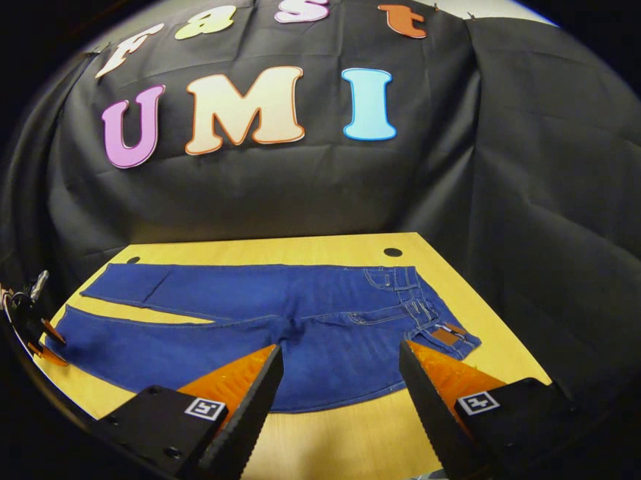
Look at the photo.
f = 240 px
Q: Can you tell how far the waist at (427, 306) is from the camera in cm?
A: Estimated at 40.2 cm.
Q: The waist at (427, 306) is how far from the spot at (322, 391) in cm?
A: They're about 26.6 cm apart.
Q: Could you work out the distance between the spot at (278, 130) and the spot at (397, 189) in cm?
A: I get 47.1 cm.
